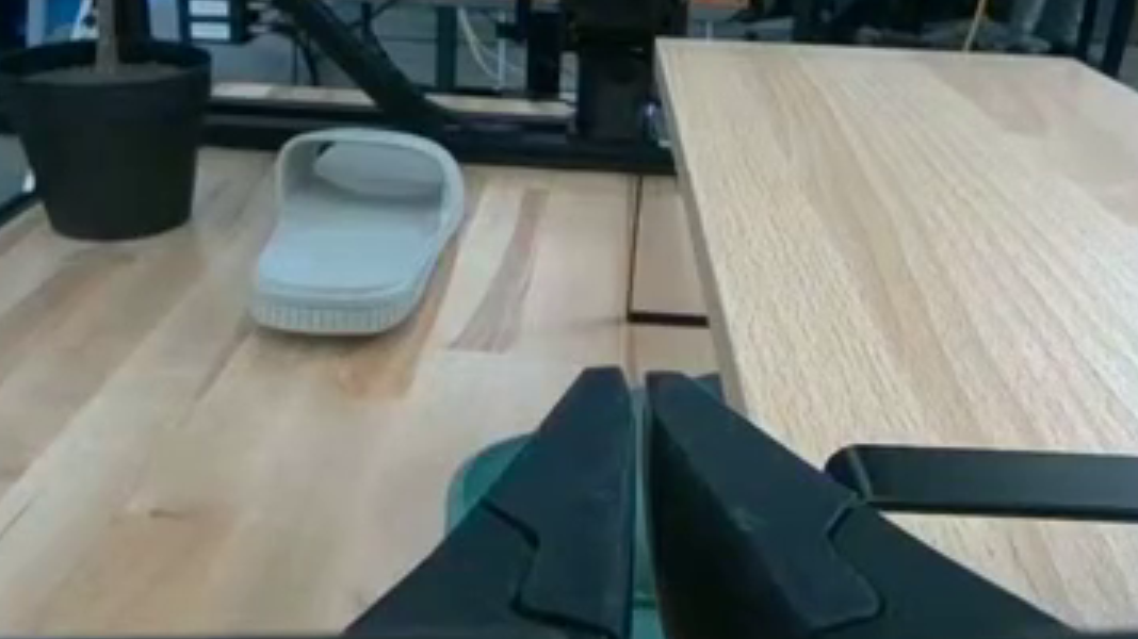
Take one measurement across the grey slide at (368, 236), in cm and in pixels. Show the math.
True size: about 9.5 cm
Edge pixels: (278, 220), (442, 250)
Size in pixels = sqrt((442 - 278)^2 + (250 - 220)^2) = 167 px
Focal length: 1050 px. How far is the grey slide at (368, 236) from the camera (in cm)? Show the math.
Depth = focal length * true size / size in pixels = 1050 * 9.5 / 167 = 59.7 cm
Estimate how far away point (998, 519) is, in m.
0.153
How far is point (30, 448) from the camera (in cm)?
41.2
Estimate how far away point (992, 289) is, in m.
0.233
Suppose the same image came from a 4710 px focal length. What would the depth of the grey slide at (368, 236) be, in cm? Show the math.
Depth = focal length * true size / size in pixels = 4710 * 9.5 / 167 = 267.9 cm
